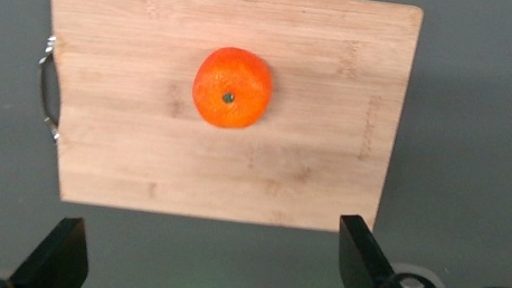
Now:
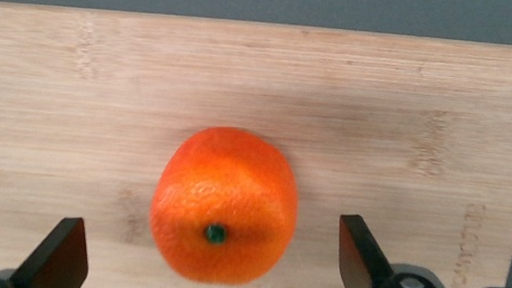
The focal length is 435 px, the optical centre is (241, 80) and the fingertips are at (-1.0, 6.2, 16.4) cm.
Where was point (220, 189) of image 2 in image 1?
[231, 74]
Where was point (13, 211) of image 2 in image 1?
[105, 97]
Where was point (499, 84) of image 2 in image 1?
[388, 26]
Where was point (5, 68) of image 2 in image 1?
[104, 12]
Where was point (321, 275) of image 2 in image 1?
[286, 137]
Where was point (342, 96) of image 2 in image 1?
[299, 31]
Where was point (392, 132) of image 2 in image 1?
[328, 52]
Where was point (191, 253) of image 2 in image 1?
[215, 108]
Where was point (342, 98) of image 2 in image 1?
[299, 32]
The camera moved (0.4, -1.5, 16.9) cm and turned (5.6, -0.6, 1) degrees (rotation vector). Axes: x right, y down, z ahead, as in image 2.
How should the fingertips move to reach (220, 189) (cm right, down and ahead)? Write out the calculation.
In image 1: (231, 74)
Lens distortion: small
With the camera's turn undone = (231, 74) rotated by (-5.6, 0.6, -1) degrees = (236, 117)
Shift in y = 117 - 189 = -72 px
Pixels from centre = 117 - 80 = 37 px
Depth = (focal length * move down - pixels from centre * move ahead) / shift = (435 * (-1.5) - 37 * 16.9) / (-72) = (-652.5 - 625.3) / (-72) = -1277.8 / (-72) = 17.7 cm
Right of the camera = (x - centre x) * depth / focal length = (220 - 241) * 17.7 / 435 = -0.9 cm
Down from the camera = (y - centre y) * depth / focal length = (189 - 80) * 17.7 / 435 = 4.4 cm
Offset = (right, down, depth) - fingertips = (-0.9, 4.4, 17.7) - (-1.0, 6.2, 16.4) = (0.1, -1.8, 1.3) cm
Is that point where the fingertips would close? no
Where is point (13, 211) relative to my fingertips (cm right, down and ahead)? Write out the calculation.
In image 1: (105, 97)
Lens distortion: small
With the camera's turn undone = (105, 97) rotated by (-5.6, 0.6, -1) degrees = (109, 142)
Shift in x = 109 - 13 = 96 px
Pixels from centre = 109 - 241 = -132 px
Depth = (focal length * move right - pixels from centre * move ahead) / shift = (435 * 0.4 - (-132) * 16.9) / 96 = (174 - (-2230.8)) / 96 = 2404.8 / 96 = 25.1 cm
Right of the camera = (x - centre x) * depth / focal length = (13 - 241) * 25.1 / 435 = -13.2 cm
Down from the camera = (y - centre y) * depth / focal length = (211 - 80) * 25.1 / 435 = 7.6 cm
Offset = (right, down, depth) - fingertips = (-13.2, 7.6, 25.1) - (-1.0, 6.2, 16.4) = (-12.2, 1.4, 8.7) cm
Is that point where the fingertips would close? no
